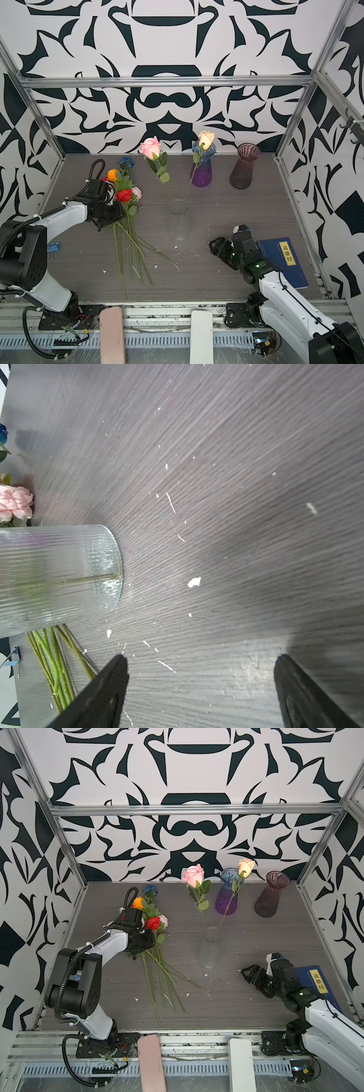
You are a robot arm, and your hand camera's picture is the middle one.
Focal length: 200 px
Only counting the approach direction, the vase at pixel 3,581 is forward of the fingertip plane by 5.2 cm.
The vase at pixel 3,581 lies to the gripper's left.
